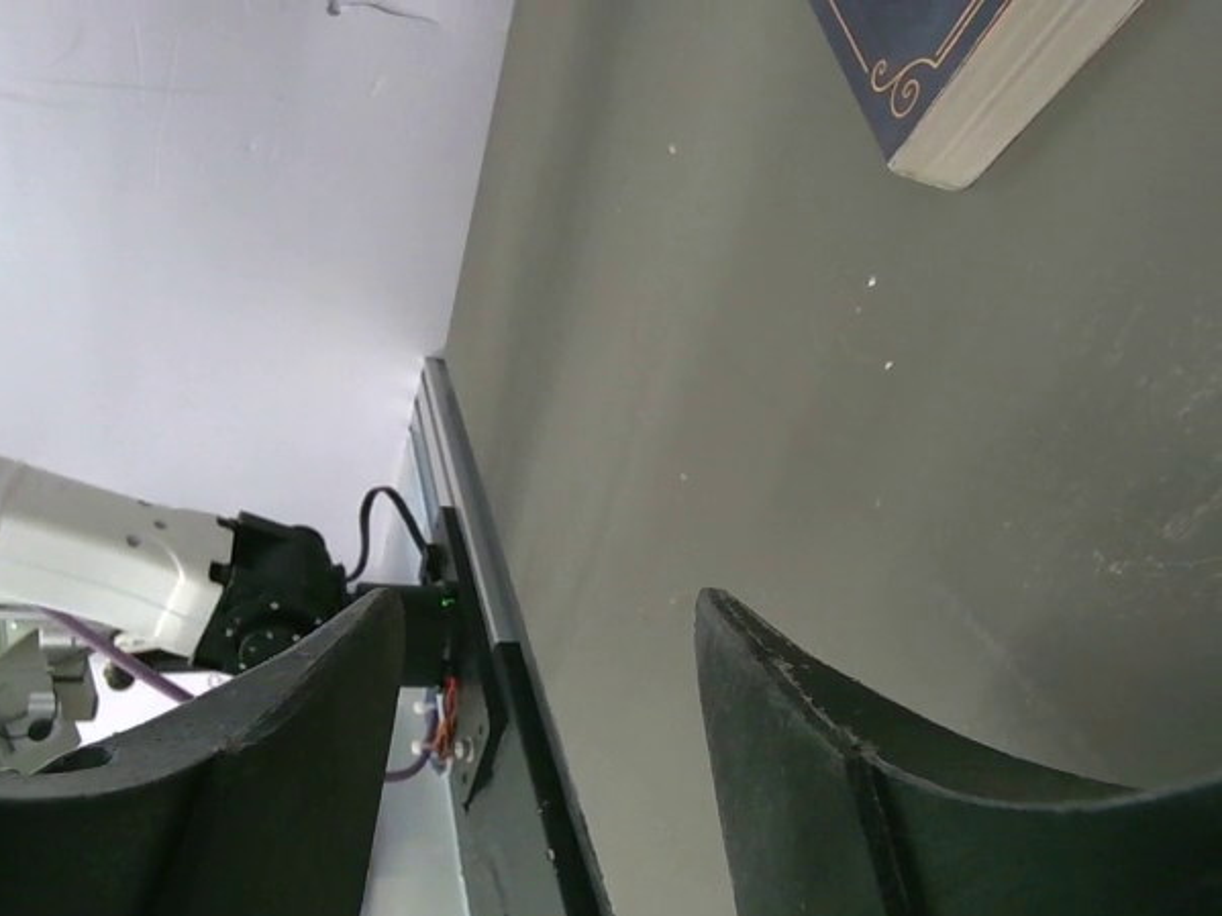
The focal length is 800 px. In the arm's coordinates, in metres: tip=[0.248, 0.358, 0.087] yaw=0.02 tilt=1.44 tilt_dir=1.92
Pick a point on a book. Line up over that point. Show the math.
Book: at (951, 76)
Where the gripper would land: (864, 631)
Offset right in the image ≈ 0.067 m
Offset up in the image ≈ 0.083 m
Image right, in the arm's axes = (cos(yaw), sin(yaw)) = (cos(0.02), sin(0.02)) = (1.000, 0.020)
Image up, in the arm's axes = (-sin(yaw), cos(yaw)) = (-0.020, 1.000)
Move = offset right * image right + offset up * image up = 0.067 * (1.000, 0.020) + 0.083 * (-0.020, 1.000) = (0.065, 0.084) m
New position = tip + move = (0.248, 0.358) + (0.065, 0.084) = (0.313, 0.442) m
Distance to move = sqrt(0.065^2 + 0.084^2) = 0.106 m
Lined up before moving (within 0.02 m)? 0.106 >= 0.02, so no
